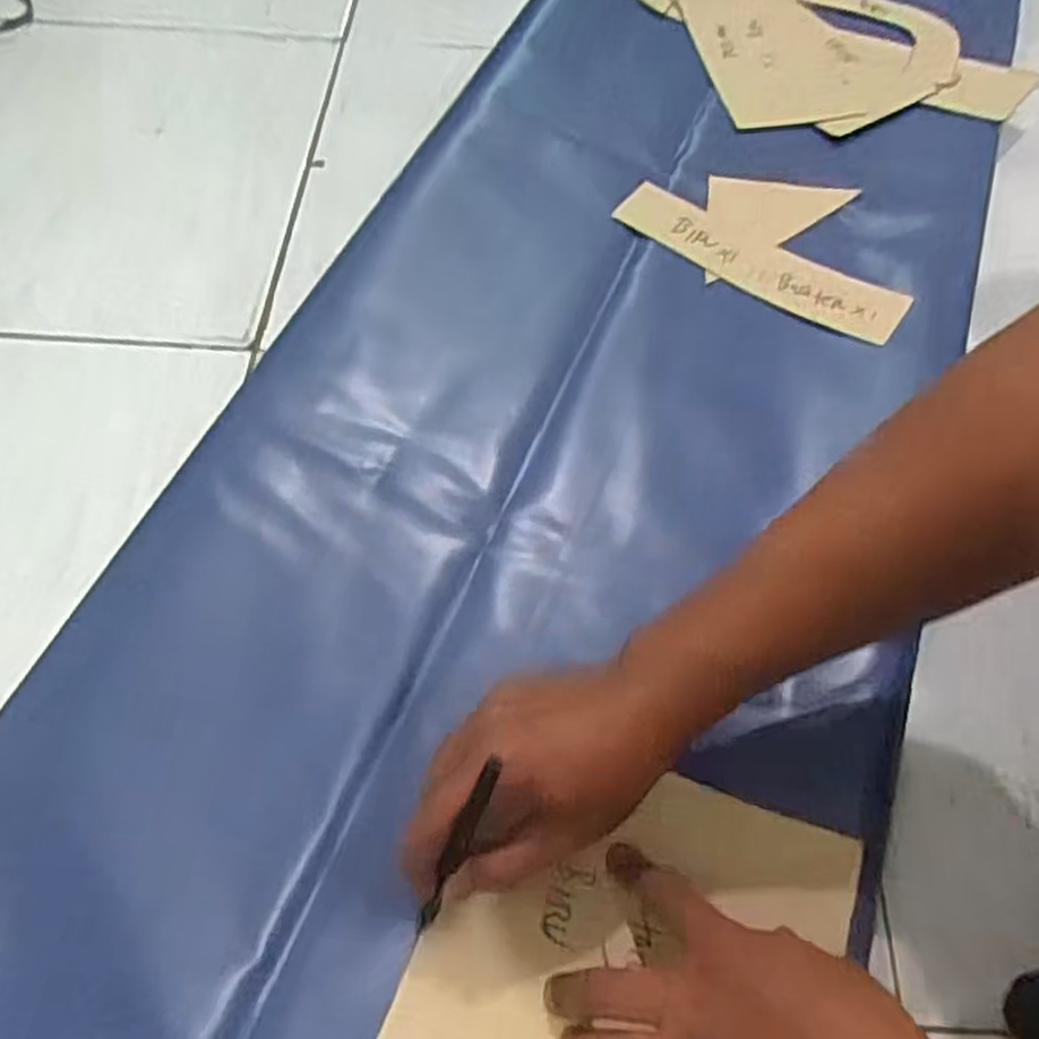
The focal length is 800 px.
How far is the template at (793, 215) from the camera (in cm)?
65.9
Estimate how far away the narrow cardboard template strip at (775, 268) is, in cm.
62.5
